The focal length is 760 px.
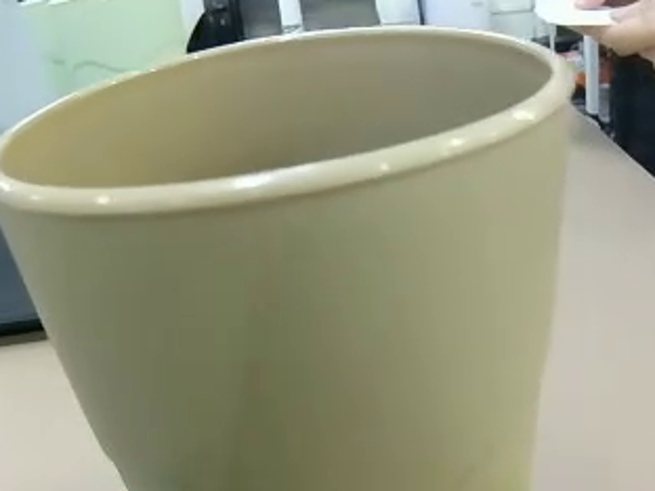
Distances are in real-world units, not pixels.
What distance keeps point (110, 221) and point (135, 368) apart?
0.021 metres

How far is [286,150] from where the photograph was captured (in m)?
0.138

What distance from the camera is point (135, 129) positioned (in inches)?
5.06

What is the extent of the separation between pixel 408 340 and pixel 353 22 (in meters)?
4.296

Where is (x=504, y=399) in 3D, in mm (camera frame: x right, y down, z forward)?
(24, 21, 102)

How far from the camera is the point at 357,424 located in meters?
0.089

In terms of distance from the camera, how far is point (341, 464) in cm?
9.1

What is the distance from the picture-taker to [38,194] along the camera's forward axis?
0.081m

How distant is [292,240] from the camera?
7.4 cm

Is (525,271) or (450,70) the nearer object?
(525,271)

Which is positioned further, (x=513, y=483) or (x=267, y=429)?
(x=513, y=483)

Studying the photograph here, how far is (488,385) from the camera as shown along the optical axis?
3.84 inches

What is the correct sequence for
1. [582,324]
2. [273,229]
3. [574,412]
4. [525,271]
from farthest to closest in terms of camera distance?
[582,324]
[574,412]
[525,271]
[273,229]

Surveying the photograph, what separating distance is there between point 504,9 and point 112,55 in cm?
412.2

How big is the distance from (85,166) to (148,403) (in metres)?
0.048

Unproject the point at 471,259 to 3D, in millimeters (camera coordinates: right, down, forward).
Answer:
(16, 1, 85)

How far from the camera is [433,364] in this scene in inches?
3.50

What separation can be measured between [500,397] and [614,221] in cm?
33.6

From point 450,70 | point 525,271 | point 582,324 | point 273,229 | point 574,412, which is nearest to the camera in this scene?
point 273,229

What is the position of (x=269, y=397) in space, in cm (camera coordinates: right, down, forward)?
(-0.7, 1.7, 8.6)

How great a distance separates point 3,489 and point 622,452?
238 mm

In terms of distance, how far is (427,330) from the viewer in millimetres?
86

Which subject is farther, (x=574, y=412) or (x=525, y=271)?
(x=574, y=412)
